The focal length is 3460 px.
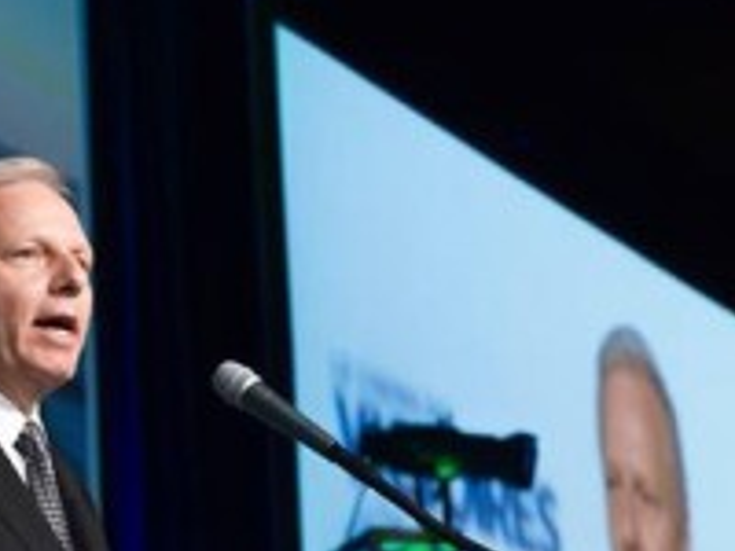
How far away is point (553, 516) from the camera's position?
19.6ft

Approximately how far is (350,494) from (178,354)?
0.39 m

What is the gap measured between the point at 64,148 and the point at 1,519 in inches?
91.8

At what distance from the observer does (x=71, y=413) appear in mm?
4921

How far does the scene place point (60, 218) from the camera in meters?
2.88

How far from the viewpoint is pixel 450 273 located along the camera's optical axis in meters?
5.89

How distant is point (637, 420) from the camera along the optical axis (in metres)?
6.37

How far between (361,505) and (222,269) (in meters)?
0.45

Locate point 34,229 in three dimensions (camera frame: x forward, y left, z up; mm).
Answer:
(2853, 275, 38)

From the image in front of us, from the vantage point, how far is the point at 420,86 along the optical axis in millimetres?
6072

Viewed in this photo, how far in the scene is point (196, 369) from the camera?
5416mm

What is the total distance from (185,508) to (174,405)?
165mm

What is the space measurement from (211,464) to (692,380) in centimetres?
152

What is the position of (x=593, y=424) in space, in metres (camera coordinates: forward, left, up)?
(6.23, -0.40, -0.27)

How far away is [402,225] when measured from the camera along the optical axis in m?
5.81

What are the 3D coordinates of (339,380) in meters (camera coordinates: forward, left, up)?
(5.56, 0.04, -0.17)

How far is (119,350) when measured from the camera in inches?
208
